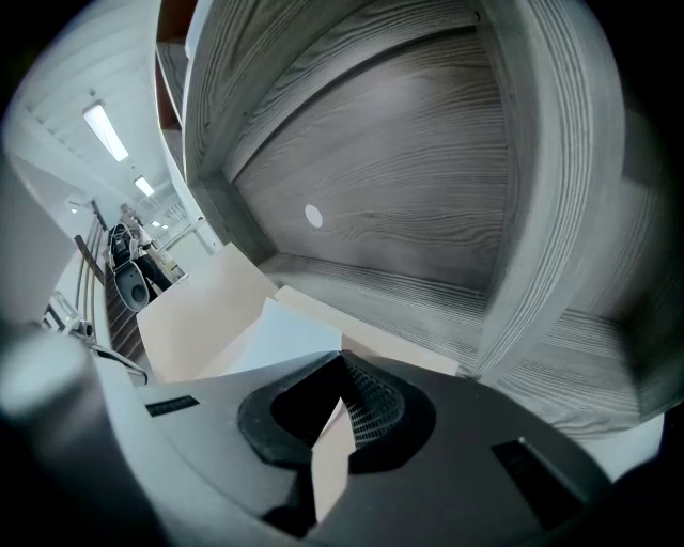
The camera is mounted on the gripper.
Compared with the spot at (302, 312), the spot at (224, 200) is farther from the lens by 22.5 cm.
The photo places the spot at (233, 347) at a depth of 23.5 cm.
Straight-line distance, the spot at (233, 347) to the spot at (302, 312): 16.9 cm.
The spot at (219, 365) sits 21.1 cm from the camera.
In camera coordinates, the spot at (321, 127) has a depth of 16.7 cm.
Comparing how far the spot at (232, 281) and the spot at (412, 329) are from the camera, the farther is the spot at (232, 281).
